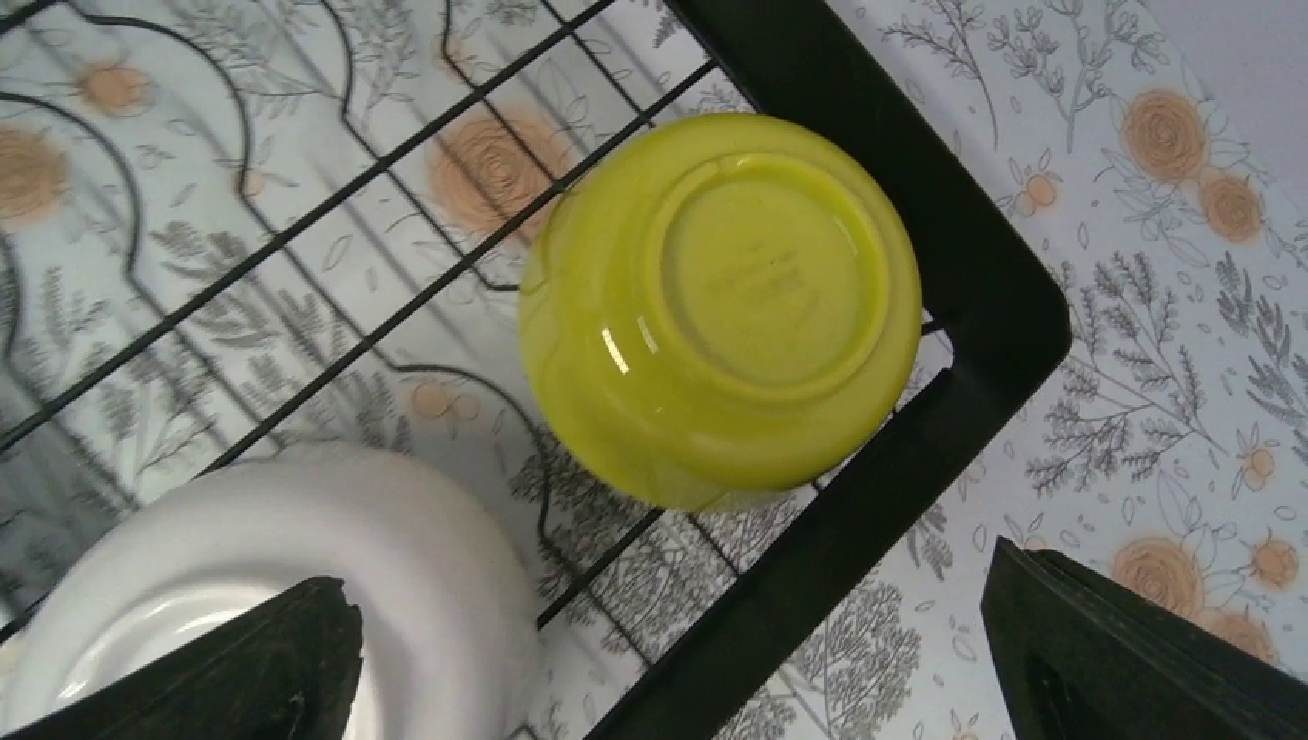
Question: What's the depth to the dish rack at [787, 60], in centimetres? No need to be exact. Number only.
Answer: 20

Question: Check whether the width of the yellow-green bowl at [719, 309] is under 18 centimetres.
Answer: Yes.

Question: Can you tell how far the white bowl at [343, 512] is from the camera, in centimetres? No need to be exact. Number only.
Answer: 14

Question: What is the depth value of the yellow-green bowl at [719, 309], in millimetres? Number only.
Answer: 150

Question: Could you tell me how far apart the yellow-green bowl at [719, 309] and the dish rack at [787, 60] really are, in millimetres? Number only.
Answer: 97

